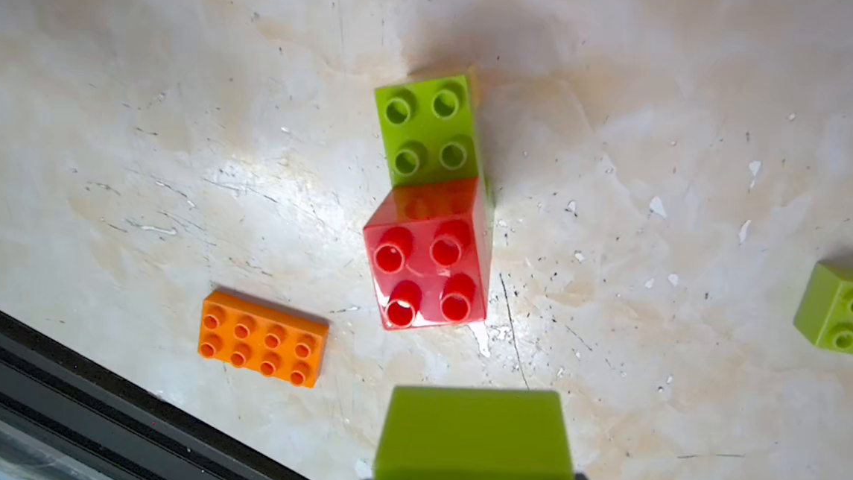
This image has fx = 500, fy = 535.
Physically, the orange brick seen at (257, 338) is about 6.3 centimetres in length.
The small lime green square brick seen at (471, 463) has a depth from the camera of 8.1 centimetres.
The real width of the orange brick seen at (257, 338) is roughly 3.3 centimetres.
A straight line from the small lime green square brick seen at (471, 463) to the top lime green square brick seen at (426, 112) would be 11.4 centimetres long.
